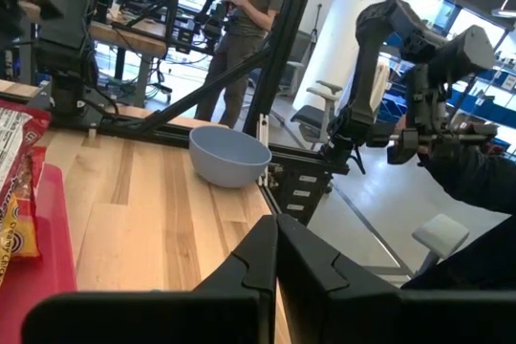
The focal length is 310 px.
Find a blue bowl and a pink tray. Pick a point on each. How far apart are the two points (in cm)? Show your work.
Blue bowl: at (241, 167), depth ≈ 50.0 cm
Pink tray: at (39, 278), depth ≈ 29.2 cm
Gap across the image ≈ 21.7 cm
Depth gap = 50.0 - 29.2 = 20.8 cm
Total distance = sqrt(gap across the image^2 + depth gap^2) = sqrt(21.7^2 + 20.8^2) = 30.1 cm
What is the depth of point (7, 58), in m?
2.060
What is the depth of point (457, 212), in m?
3.258
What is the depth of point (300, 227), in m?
0.093
